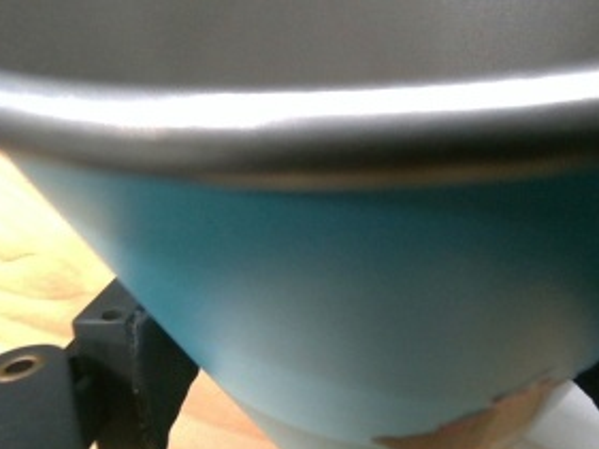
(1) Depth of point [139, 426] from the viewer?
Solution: Maybe 0.074 m.
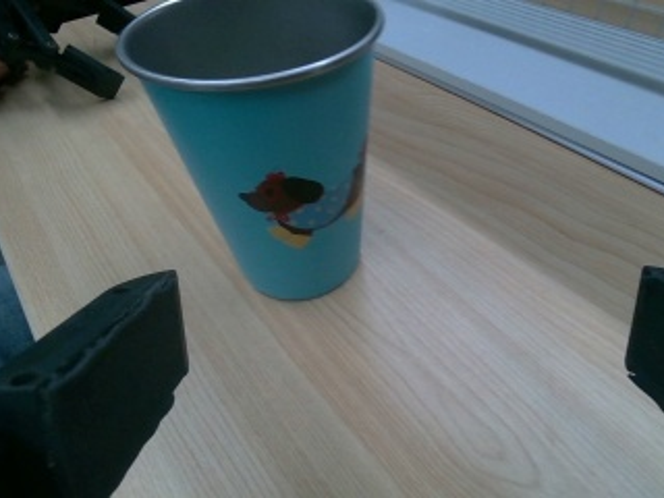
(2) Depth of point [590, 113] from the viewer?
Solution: Maybe 0.269 m.
